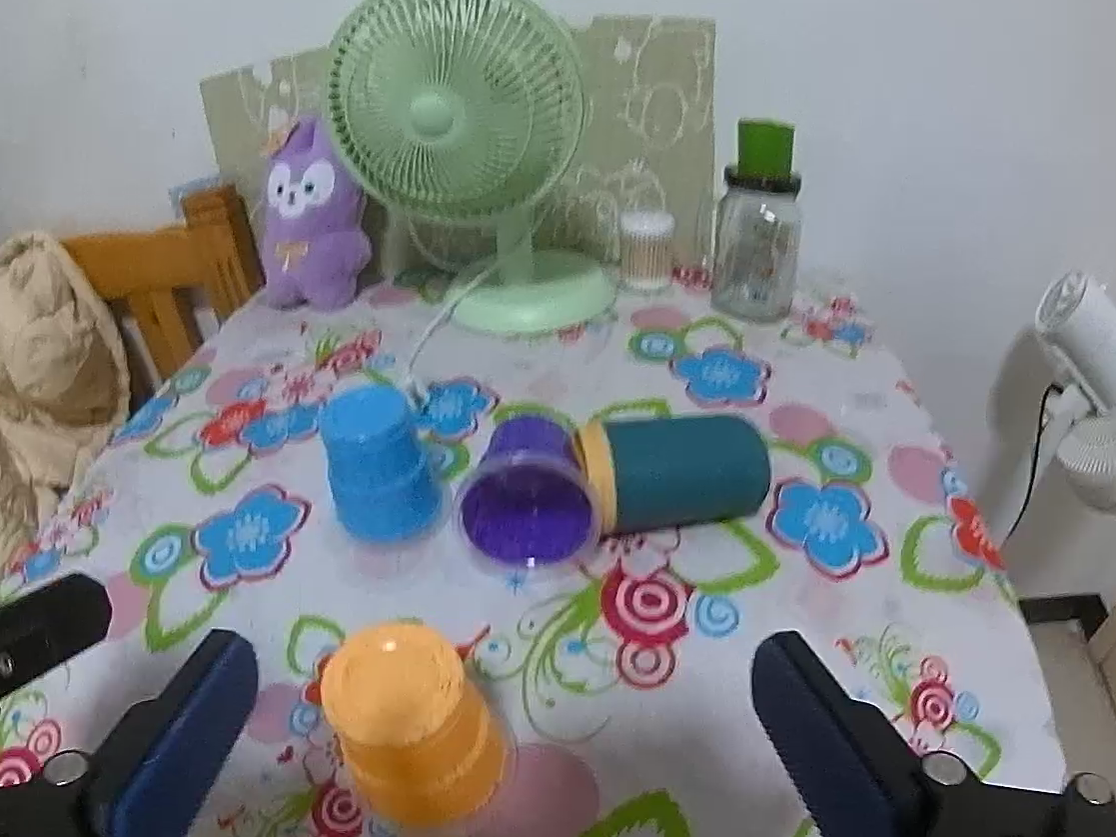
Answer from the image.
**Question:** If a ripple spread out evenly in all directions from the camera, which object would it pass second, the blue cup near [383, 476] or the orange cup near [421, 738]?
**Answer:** the blue cup

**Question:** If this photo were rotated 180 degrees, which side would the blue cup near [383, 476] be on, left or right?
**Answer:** right

